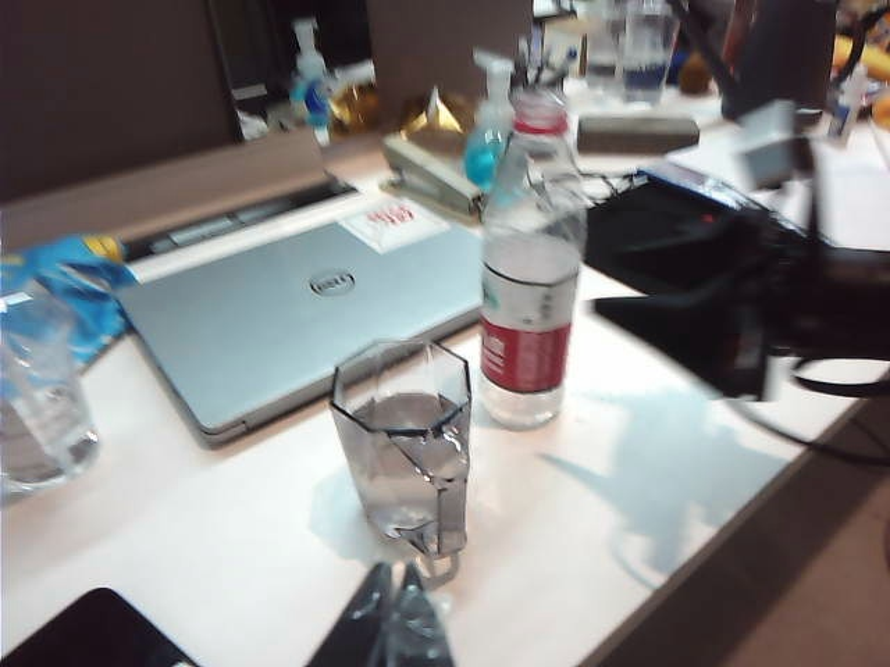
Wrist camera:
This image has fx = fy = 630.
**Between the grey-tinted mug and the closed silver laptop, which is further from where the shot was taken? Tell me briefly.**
the closed silver laptop

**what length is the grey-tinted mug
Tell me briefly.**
Around 11.8 centimetres, longest side.

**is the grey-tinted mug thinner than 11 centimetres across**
yes

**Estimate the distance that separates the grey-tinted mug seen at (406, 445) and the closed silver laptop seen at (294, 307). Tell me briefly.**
Approximately 26.8 centimetres.

